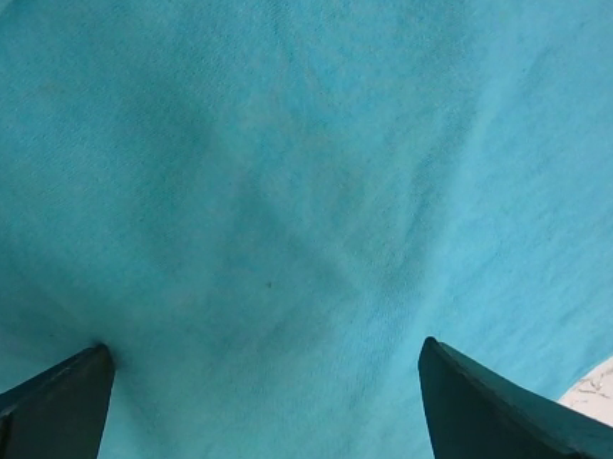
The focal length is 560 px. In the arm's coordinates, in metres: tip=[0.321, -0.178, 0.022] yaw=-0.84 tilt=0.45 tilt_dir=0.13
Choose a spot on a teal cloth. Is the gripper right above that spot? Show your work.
Teal cloth: at (254, 167)
Spot straight below the gripper: (249, 329)
Error right in the image ~ 0.002 m
Error up in the image ~ 0.048 m
Image right, in the arm's axes = (cos(yaw), sin(yaw)) = (cos(-0.84), sin(-0.84)) = (0.667, -0.745)
Image up, in the arm's axes = (-sin(yaw), cos(yaw)) = (0.745, 0.667)
Move = error right * image right + error up * image up = 0.002 * (0.667, -0.745) + 0.048 * (0.745, 0.667) = (0.037, 0.031) m
Goal = tip + move = (0.321, -0.178) + (0.037, 0.031) = (0.358, -0.147) m
Length of the move = sqrt(0.037**2 + 0.031**2) = 0.048 m
Lined up (within 0.02 m)? 0.048 >= 0.02, so no
